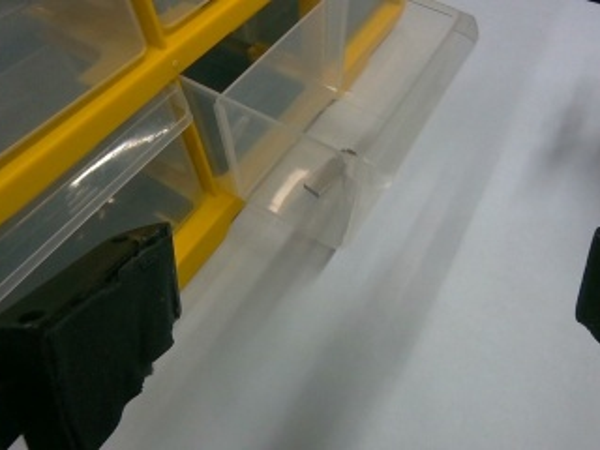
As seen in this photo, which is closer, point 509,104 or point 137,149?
point 137,149

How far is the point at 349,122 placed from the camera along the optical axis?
30.1 centimetres

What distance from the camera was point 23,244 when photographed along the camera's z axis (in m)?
0.139

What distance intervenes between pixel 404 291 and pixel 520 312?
2.66 inches

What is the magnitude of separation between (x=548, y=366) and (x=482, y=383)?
0.128ft

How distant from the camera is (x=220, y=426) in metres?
0.199

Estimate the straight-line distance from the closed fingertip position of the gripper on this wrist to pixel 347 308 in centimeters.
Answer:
12.2

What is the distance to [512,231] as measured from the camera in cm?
24.9

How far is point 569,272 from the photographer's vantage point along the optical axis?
0.764 ft

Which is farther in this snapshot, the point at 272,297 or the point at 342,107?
the point at 342,107

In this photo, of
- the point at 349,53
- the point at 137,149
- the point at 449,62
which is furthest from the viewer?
the point at 349,53

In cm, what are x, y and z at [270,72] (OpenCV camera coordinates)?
(-1.3, -7.4, 19.9)

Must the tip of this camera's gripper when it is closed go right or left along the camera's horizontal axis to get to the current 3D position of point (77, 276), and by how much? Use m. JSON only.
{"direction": "left", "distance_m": 0.057}

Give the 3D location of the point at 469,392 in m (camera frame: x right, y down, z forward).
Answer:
(0.088, 0.087, 0.201)

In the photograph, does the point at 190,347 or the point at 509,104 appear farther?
the point at 509,104

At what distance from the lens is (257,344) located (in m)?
0.219

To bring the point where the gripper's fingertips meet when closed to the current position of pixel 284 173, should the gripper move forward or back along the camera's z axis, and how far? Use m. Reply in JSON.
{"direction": "forward", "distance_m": 0.074}

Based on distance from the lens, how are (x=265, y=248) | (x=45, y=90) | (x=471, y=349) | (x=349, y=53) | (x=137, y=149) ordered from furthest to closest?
(x=349, y=53) → (x=265, y=248) → (x=471, y=349) → (x=137, y=149) → (x=45, y=90)

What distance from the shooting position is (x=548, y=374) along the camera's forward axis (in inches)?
8.03

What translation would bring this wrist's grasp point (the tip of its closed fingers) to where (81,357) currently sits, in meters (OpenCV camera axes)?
(-0.053, 0.012, -0.049)

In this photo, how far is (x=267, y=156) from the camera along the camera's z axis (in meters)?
0.182

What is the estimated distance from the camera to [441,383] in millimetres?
204

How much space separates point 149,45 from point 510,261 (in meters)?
0.221

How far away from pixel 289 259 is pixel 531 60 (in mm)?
279

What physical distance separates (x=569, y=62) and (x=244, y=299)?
338 mm

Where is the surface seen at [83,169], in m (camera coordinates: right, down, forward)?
(-0.075, -0.019, 0.149)

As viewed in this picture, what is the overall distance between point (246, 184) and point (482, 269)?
147 millimetres
